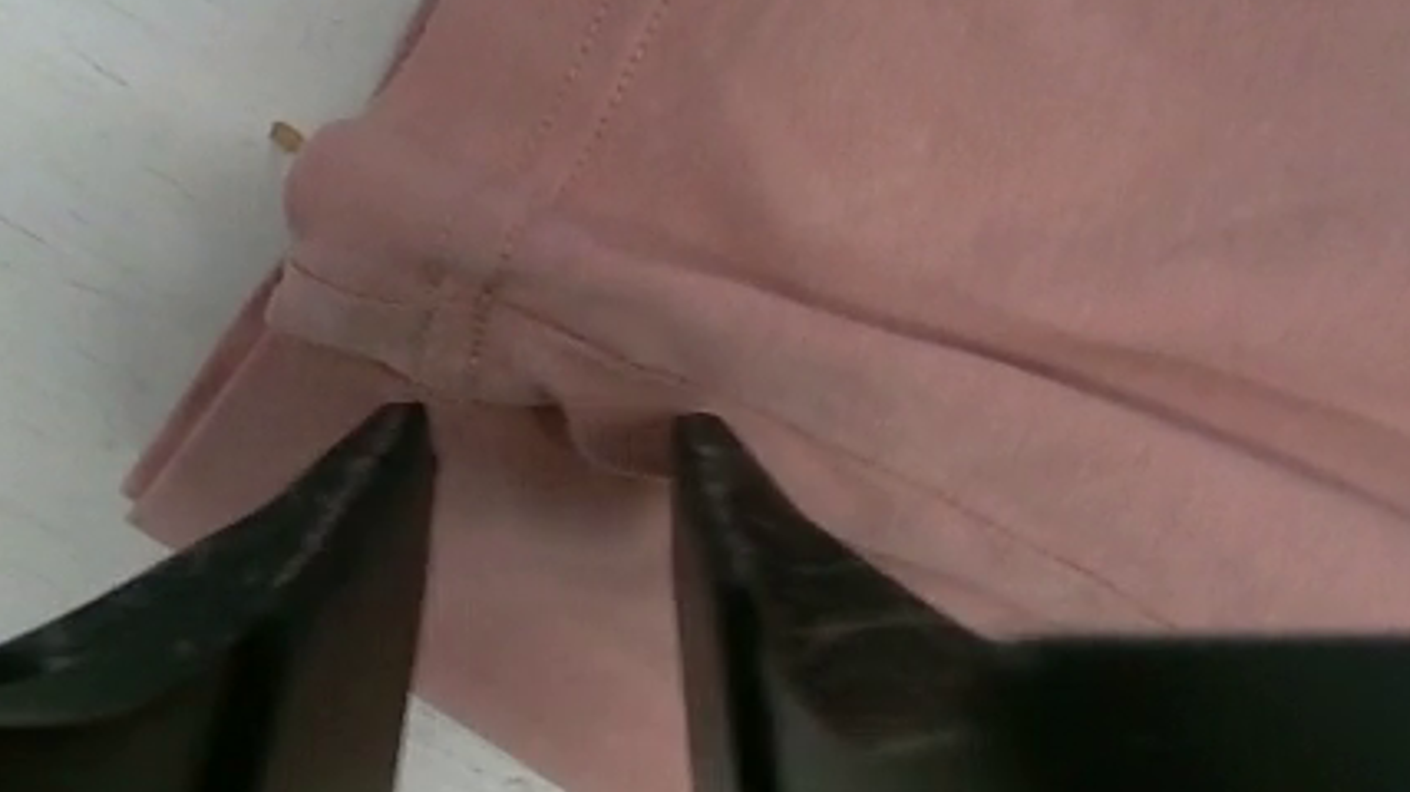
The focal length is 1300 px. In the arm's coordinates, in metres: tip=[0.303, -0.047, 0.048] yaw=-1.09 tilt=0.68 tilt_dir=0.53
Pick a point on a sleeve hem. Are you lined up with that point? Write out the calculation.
Sleeve hem: pixel (520, 202)
Spot straight below the gripper: (559, 392)
Offset right in the picture ≈ -0.005 m
Offset up in the picture ≈ 0.024 m
Picture right, in the arm's axes = (cos(yaw), sin(yaw)) = (cos(-1.09), sin(-1.09)) = (0.462, -0.887)
Picture up, in the arm's axes = (-sin(yaw), cos(yaw)) = (0.887, 0.462)
Move = offset right * picture right + offset up * picture up = -0.005 * (0.462, -0.887) + 0.024 * (0.887, 0.462) = (0.019, 0.016) m
Target = tip + move = (0.303, -0.047) + (0.019, 0.016) = (0.322, -0.031) m
Distance to move = sqrt(0.019^2 + 0.016^2) = 0.025 m
Lined up (within 0.02 m)? 0.025 >= 0.02, so no
